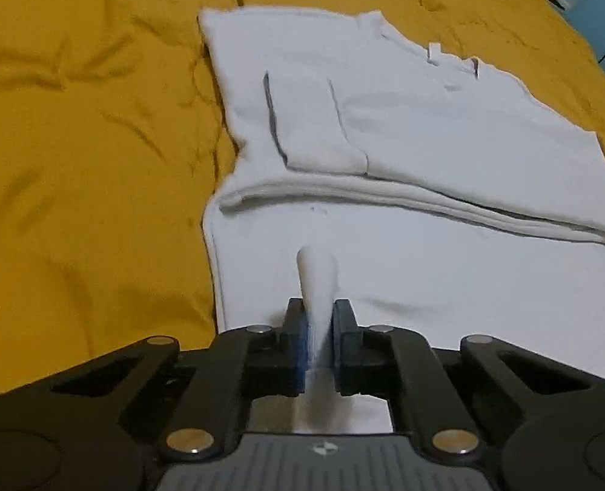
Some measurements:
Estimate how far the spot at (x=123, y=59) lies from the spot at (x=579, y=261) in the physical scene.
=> about 39.8cm
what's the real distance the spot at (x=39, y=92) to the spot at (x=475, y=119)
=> about 38.1cm
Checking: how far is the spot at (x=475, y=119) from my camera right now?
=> about 41.0cm
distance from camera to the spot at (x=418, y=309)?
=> about 23.4cm
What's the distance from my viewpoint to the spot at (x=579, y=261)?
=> about 33.9cm
